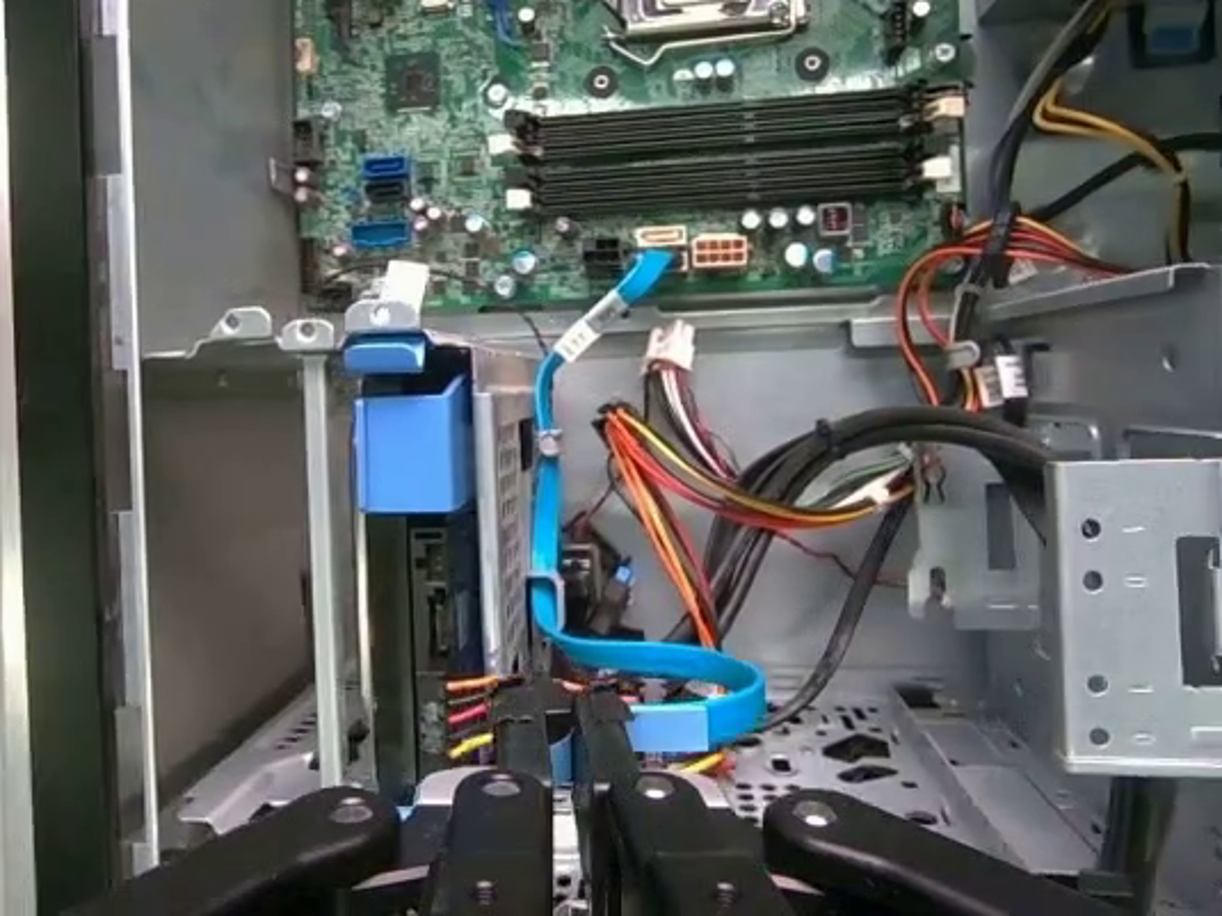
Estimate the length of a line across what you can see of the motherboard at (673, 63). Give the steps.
True size ≈ 25.2 cm
Edge pixels: (295, 63), (962, 63)
Size in pixels = 962 - 295 = 667 px
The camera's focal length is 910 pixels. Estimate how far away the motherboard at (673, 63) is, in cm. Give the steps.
Distance = focal length × true size / size in pixels = 910 × 25.2 / 667 = 34.4 cm
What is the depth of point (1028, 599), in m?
0.28
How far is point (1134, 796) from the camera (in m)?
0.19
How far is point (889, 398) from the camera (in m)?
0.34
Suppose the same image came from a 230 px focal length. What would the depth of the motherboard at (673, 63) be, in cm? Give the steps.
Distance = focal length × true size / size in pixels = 230 × 25.2 / 667 = 8.7 cm
